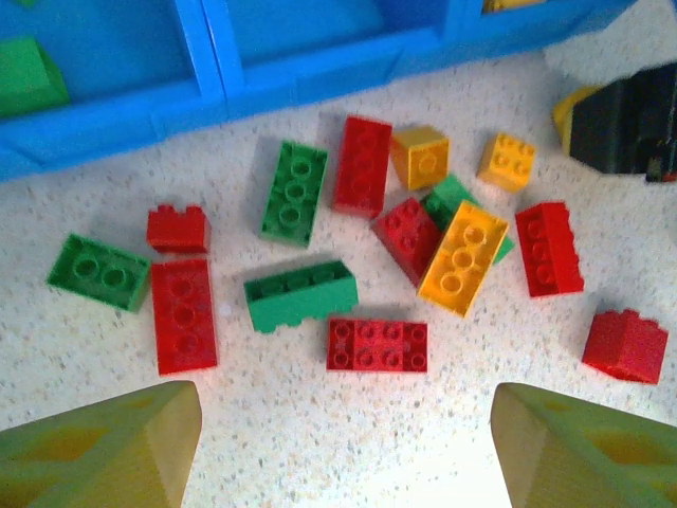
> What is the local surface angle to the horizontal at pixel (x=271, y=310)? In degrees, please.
roughly 27 deg
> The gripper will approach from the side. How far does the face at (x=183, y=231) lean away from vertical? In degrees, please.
roughly 90 deg
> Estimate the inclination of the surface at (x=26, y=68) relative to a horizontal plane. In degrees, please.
roughly 3 deg
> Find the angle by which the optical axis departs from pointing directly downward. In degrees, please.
roughly 15 deg
